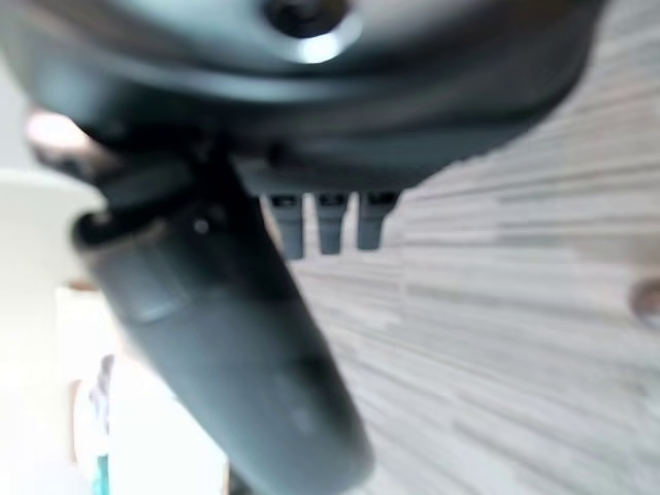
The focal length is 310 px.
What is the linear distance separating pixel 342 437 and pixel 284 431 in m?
0.020

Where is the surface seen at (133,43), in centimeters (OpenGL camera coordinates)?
(-2.9, 3.2, -4.6)

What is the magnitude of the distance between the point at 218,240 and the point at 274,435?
0.056 meters

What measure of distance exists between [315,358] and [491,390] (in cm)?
75.1

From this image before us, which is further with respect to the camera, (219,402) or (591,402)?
(591,402)

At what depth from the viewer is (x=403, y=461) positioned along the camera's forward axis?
2.955ft

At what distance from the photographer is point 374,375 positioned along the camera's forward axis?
1005 mm

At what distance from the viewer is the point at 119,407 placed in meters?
0.999

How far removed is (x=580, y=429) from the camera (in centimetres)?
55.9

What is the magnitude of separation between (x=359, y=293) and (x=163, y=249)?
3.363 ft

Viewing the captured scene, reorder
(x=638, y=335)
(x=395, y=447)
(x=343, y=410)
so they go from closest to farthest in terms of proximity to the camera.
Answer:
(x=343, y=410), (x=638, y=335), (x=395, y=447)

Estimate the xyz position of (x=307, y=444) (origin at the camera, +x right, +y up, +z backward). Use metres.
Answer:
(-0.006, -0.054, -0.089)

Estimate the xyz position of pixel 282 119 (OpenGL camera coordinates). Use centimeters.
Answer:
(-0.9, 2.7, -6.0)

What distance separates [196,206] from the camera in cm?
6.9

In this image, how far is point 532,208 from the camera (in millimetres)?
623

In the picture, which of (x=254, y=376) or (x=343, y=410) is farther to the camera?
(x=343, y=410)

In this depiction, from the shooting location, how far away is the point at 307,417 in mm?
90

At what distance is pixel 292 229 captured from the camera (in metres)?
0.157

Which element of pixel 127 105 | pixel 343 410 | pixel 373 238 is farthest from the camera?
pixel 373 238

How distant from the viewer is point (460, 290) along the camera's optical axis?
75.6cm

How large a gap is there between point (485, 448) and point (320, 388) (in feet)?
2.646

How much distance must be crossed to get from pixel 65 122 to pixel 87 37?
0.90 inches
